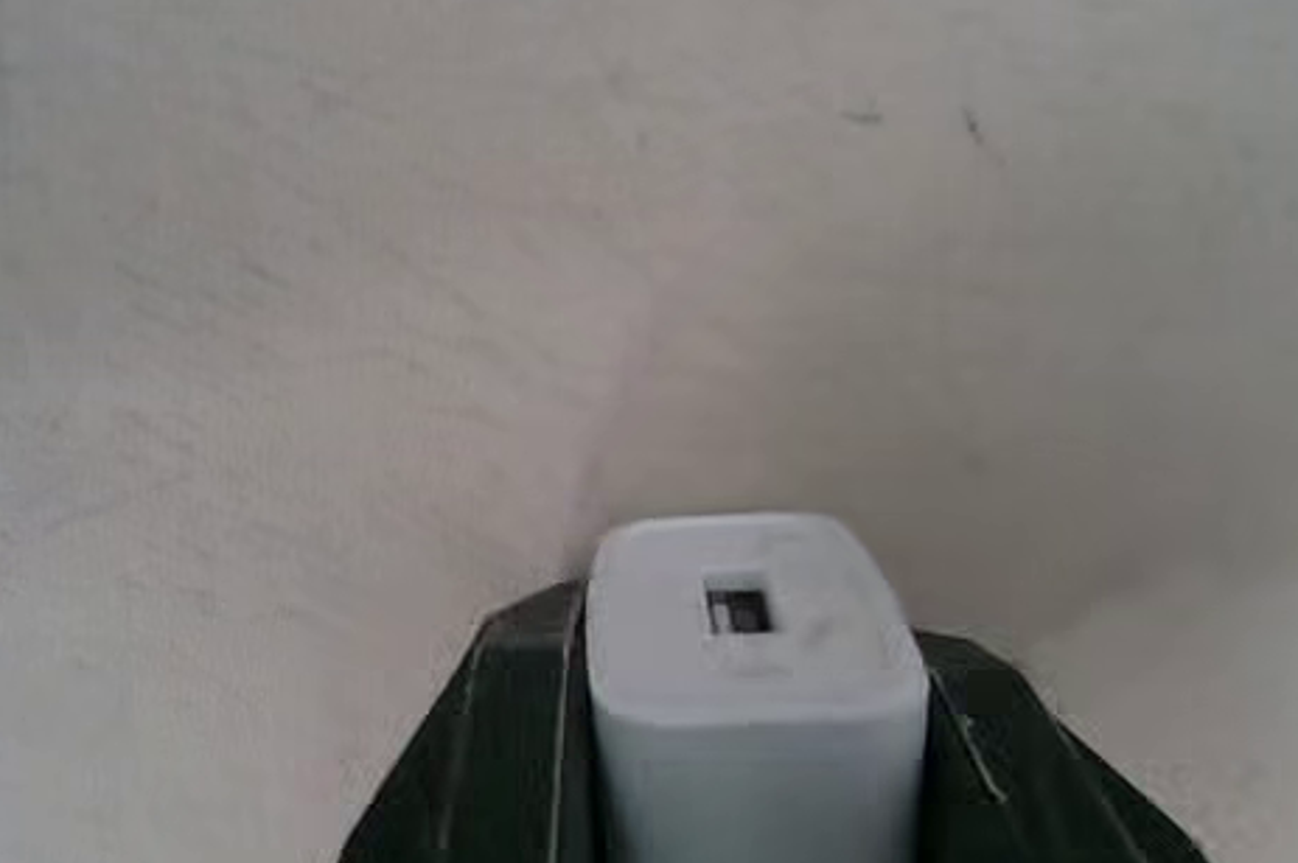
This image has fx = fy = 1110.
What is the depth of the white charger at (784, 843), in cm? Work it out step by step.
Physical size ≈ 2.1 cm
Opposite edges: (606, 846), (912, 842)
Size in the image = √((912 − 606)² + (846 − 842)²) = 306 px
Depth = focal length × physical size ÷ size in the image = 1110 × 2.1 ÷ 306 = 7.6 cm
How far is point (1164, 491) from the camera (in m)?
0.10
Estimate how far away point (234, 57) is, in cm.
8.3
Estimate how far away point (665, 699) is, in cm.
7.2
